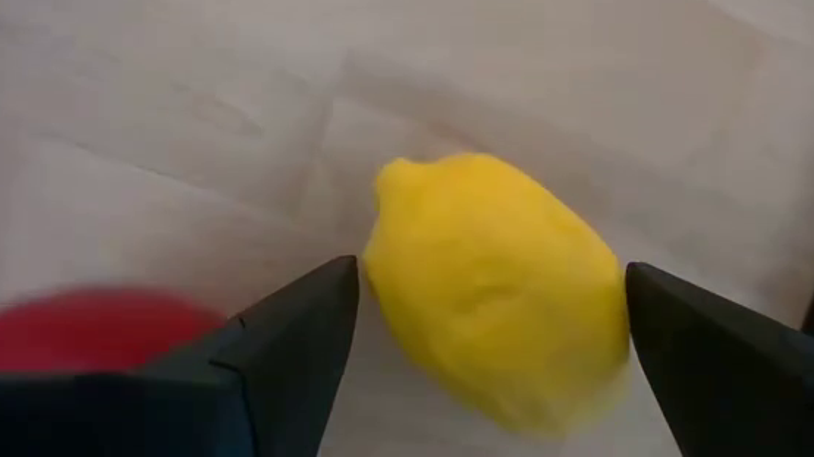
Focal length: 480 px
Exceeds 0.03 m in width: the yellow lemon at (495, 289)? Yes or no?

Yes.

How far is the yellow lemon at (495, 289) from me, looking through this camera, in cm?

9.5

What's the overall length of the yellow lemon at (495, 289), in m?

0.067

